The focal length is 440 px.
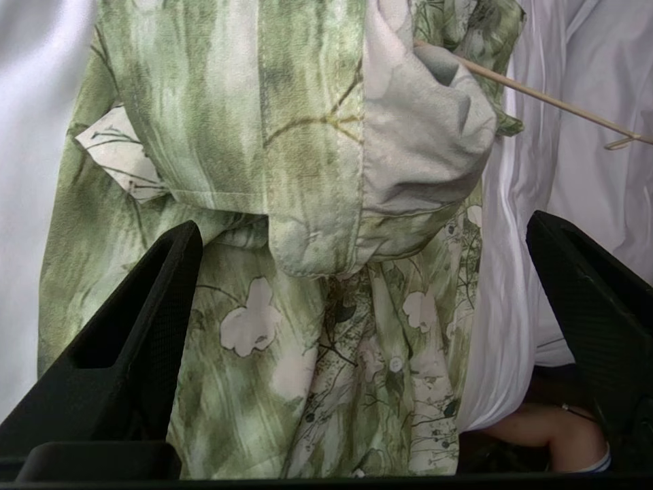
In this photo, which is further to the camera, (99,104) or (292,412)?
(292,412)

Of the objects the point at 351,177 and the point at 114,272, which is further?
the point at 114,272

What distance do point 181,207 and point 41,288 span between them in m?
0.071

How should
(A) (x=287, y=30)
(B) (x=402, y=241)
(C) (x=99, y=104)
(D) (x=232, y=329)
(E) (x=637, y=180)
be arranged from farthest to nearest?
1. (E) (x=637, y=180)
2. (D) (x=232, y=329)
3. (C) (x=99, y=104)
4. (B) (x=402, y=241)
5. (A) (x=287, y=30)

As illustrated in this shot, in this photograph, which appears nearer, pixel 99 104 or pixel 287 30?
pixel 287 30

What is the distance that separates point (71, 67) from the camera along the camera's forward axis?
7.12 inches

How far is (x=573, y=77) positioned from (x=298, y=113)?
1.247 metres

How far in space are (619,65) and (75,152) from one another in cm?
128.4

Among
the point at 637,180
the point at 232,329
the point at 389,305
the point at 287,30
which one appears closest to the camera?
the point at 287,30

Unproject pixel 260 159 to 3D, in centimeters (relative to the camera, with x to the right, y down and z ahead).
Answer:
(-2.0, -2.6, 13.4)

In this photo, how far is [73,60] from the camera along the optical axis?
0.181 metres

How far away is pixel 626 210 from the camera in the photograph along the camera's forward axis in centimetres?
109.0

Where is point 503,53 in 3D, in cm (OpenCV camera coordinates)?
(19.2, -20.9, 48.4)

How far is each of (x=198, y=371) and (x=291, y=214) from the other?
0.140m

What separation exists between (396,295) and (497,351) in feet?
0.871

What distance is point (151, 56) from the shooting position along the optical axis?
136 mm

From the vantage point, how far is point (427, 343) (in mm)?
364

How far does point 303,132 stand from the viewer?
0.422 feet

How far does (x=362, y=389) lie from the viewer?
0.349 m

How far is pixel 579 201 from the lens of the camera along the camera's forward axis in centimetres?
109.0

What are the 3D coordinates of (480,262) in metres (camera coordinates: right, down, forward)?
(0.174, 0.020, 0.503)

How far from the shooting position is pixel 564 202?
43.43 inches

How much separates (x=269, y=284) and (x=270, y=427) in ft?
0.284
